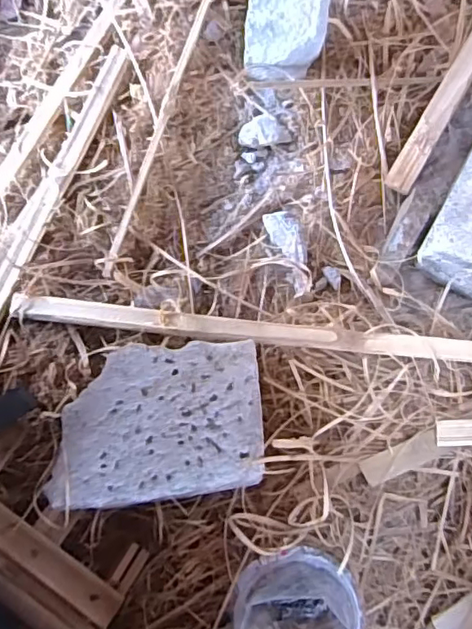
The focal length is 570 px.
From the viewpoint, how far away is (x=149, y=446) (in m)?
0.43

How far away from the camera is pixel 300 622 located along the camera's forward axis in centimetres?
47.4

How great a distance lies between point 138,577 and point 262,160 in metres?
0.39

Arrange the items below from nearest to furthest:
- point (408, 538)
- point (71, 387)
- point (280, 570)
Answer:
point (280, 570) → point (408, 538) → point (71, 387)

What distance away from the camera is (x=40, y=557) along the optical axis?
47.4cm

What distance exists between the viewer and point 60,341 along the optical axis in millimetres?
531

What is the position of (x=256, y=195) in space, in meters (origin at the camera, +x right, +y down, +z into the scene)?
(0.023, -0.116, 0.554)

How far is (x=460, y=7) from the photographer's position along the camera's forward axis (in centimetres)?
55.0

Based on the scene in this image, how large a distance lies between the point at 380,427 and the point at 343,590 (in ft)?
0.43

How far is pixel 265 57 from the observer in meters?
0.53

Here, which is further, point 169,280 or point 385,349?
point 169,280

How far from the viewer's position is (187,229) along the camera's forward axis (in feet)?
1.82

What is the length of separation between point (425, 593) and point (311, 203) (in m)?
0.36

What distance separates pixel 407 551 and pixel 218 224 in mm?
341

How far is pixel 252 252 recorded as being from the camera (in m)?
0.54

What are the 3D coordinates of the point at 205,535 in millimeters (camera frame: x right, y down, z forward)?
(-22, 183, 482)

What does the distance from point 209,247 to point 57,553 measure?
0.28 metres

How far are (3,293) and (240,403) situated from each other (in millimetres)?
239

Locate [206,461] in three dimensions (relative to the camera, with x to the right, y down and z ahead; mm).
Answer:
(-19, 108, 428)

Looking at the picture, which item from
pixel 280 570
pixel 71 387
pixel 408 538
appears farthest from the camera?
pixel 71 387

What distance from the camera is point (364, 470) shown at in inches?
18.38

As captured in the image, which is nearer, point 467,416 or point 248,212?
point 467,416

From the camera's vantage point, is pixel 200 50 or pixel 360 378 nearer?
pixel 360 378
